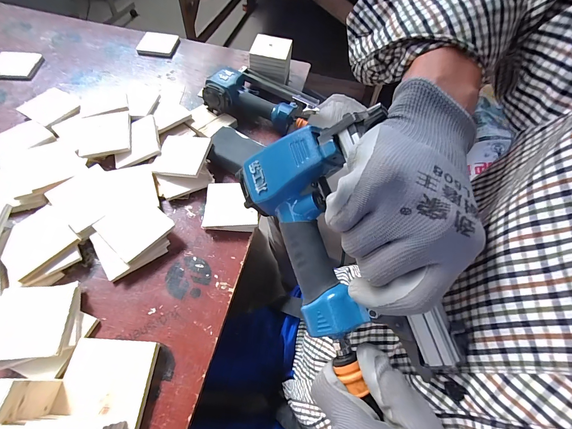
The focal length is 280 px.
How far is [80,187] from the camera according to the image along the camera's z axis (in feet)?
1.564

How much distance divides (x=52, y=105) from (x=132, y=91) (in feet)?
0.518

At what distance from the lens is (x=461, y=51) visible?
215 millimetres

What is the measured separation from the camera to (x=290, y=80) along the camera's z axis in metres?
0.720

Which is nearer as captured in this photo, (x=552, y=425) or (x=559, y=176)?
(x=552, y=425)

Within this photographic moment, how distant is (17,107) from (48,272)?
40.3 cm

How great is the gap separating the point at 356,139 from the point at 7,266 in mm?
504

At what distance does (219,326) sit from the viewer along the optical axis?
40.9 cm

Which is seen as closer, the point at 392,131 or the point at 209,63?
the point at 392,131

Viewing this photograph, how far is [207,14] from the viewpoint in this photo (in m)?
1.401

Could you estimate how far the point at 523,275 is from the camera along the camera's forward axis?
16.5 centimetres

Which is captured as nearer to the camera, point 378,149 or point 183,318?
point 378,149

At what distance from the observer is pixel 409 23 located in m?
0.229

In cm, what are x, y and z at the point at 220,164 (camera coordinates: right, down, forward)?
(-12.7, -9.7, 55.1)

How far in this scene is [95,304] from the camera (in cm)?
41.2

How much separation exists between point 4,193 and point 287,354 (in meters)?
0.537

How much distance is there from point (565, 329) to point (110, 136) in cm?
65.2

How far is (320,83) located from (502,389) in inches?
65.94

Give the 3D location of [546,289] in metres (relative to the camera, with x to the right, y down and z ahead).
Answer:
(0.143, 0.042, 0.155)

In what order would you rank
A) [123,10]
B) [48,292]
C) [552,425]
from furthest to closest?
[123,10] → [48,292] → [552,425]

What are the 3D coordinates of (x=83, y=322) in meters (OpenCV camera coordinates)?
(-0.282, 0.150, 0.392)

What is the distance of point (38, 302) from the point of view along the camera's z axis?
1.249ft

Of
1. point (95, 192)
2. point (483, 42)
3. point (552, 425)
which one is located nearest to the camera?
point (552, 425)
